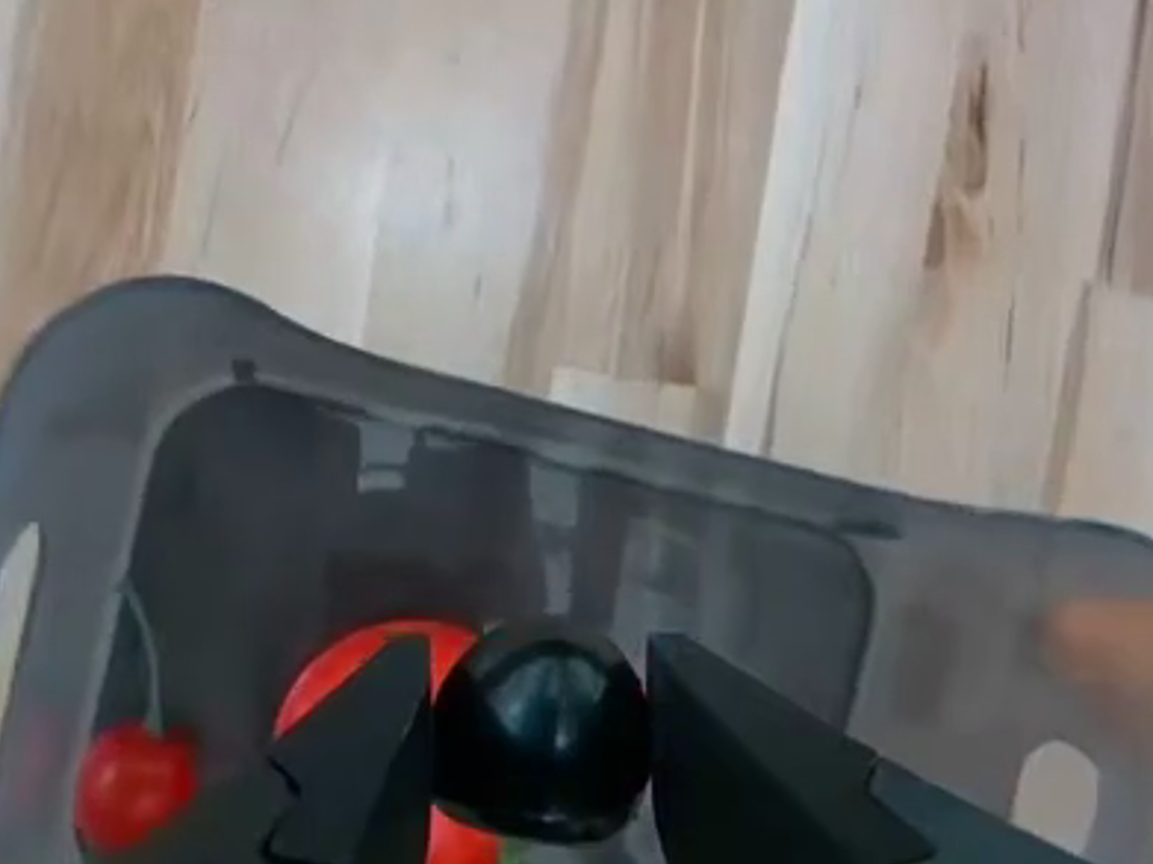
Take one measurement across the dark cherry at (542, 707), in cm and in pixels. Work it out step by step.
Actual span ≈ 2.4 cm
Opposite edges: (542, 620), (542, 841)
Apparent span = 841 - 620 = 221 px
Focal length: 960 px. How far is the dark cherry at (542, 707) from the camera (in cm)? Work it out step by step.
Distance from the camera = focal length * actual span / apparent span = 960 * 2.4 / 221 = 10.4 cm
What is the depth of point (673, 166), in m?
0.225
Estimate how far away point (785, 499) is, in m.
0.235
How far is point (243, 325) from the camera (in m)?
0.153
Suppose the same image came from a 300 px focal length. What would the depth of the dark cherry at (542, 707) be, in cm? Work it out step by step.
Distance from the camera = focal length * actual span / apparent span = 300 * 2.4 / 221 = 3.3 cm
